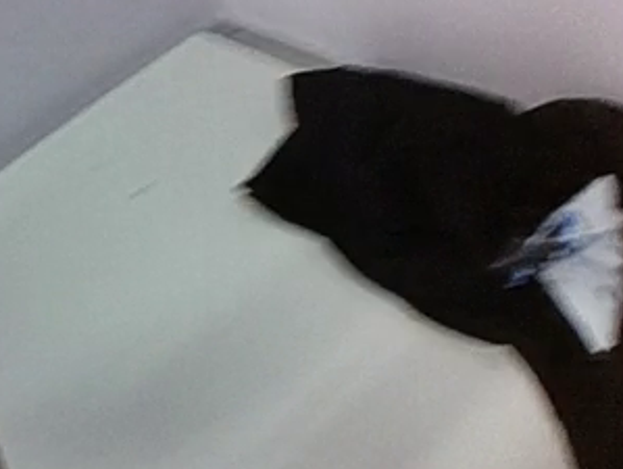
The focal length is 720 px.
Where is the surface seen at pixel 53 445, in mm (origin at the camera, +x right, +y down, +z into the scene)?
(-162, 136, 423)

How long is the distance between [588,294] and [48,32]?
0.561 metres

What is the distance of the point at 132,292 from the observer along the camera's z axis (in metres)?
0.505

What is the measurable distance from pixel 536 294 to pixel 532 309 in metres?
0.013

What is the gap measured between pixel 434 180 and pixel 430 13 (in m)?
0.137

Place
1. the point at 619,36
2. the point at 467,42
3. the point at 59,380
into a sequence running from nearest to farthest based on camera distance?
the point at 619,36 → the point at 59,380 → the point at 467,42

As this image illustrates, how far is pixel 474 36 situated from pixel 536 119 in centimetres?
10.1

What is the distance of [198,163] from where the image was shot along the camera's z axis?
59.1 centimetres

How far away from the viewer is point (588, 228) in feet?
1.412

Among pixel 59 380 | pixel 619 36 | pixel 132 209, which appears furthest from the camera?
pixel 132 209

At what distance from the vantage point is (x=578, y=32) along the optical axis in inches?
17.65

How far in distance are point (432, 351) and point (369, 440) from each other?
0.072m

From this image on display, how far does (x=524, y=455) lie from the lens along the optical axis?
1.268ft

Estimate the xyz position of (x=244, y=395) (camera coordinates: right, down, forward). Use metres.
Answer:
(-0.040, 0.099, 0.437)

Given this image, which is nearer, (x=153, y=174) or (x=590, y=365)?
(x=590, y=365)

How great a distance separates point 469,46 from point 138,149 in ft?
0.973

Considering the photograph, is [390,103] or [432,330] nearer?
[432,330]

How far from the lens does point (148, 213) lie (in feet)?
1.837

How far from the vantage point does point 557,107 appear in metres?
0.457

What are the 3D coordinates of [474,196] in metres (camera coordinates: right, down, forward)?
(0.105, -0.024, 0.454)

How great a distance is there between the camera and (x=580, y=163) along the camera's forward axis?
42.5 cm

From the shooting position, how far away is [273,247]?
0.518 metres

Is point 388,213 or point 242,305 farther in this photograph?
point 242,305
